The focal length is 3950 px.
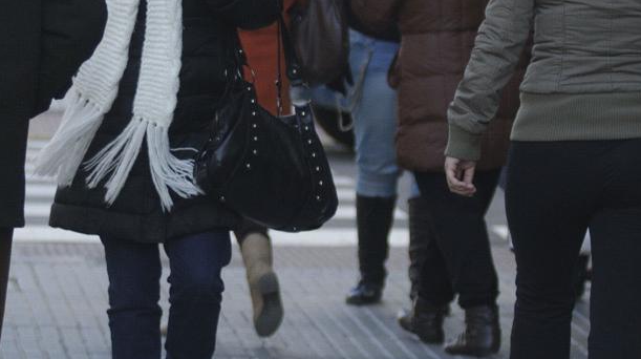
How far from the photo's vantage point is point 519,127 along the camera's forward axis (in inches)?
383

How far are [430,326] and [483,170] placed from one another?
2.96 feet

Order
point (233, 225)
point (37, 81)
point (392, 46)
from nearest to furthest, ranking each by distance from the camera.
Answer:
point (37, 81), point (233, 225), point (392, 46)

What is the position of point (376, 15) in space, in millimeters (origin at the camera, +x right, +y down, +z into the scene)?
(185, -547, 13181)

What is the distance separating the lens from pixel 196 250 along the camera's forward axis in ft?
32.9

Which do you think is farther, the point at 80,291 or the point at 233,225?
the point at 80,291

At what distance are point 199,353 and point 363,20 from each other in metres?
3.43

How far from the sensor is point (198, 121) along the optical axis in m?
10.1

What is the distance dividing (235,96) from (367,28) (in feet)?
10.7

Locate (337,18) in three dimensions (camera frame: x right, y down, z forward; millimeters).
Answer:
(54, -520, 12764)

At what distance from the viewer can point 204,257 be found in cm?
1004

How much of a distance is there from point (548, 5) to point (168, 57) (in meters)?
0.98

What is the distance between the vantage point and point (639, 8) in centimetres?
952

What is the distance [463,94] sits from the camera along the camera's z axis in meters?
9.79

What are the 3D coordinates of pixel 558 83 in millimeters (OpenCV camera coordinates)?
(574, -231, 9544)

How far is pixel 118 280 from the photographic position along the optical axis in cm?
1007

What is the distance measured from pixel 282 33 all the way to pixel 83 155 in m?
1.06

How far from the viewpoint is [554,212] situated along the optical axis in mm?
9587

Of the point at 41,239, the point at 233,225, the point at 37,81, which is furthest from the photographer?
the point at 41,239

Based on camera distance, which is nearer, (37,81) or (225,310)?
(37,81)

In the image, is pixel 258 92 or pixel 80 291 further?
pixel 80 291

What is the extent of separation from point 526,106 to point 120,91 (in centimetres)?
106

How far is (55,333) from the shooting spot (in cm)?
1395
